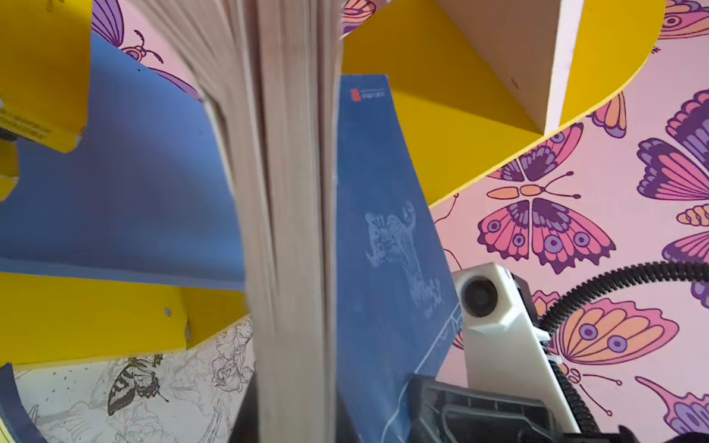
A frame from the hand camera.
nearer of the spot at (371, 398) and the spot at (602, 193): spot at (371, 398)
nearer of the spot at (586, 225) and the spot at (80, 434): spot at (80, 434)
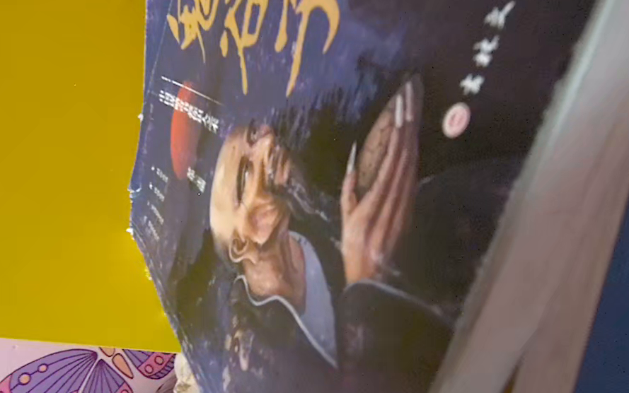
nearer of the spot at (550, 85) and the spot at (342, 69): spot at (550, 85)
nearer of the spot at (429, 141) and the spot at (36, 315): spot at (429, 141)
